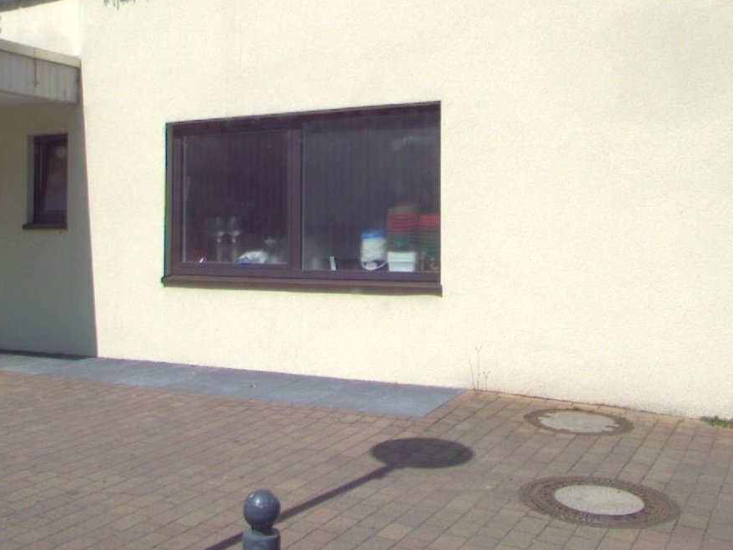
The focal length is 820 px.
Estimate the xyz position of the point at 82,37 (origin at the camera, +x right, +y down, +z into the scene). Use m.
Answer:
(-3.07, -2.46, 8.57)

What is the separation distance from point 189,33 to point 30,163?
258 cm

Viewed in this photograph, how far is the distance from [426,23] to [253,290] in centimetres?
282

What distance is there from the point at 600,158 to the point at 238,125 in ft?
11.2

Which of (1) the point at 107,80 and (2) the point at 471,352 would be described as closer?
(2) the point at 471,352

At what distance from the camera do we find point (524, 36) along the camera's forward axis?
6.50 metres

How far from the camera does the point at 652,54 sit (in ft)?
20.1

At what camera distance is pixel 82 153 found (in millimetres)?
8616

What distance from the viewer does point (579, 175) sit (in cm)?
640

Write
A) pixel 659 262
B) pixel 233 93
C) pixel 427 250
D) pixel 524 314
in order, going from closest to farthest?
pixel 659 262
pixel 524 314
pixel 427 250
pixel 233 93

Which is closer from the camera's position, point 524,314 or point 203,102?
point 524,314

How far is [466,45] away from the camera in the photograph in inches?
265

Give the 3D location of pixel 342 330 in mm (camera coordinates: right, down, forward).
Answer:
(-223, 475, 7332)

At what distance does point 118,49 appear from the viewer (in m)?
8.34

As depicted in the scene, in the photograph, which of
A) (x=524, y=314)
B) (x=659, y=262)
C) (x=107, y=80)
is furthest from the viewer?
(x=107, y=80)

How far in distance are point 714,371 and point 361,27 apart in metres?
3.89

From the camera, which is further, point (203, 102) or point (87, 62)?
point (87, 62)

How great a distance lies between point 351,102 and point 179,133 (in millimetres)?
1988

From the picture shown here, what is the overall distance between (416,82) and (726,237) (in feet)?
8.82

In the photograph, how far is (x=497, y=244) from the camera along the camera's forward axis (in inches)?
264

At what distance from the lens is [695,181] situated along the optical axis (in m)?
6.05

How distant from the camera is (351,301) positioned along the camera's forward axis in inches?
286

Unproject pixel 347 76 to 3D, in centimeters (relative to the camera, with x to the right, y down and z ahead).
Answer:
(-17, -170, 718)
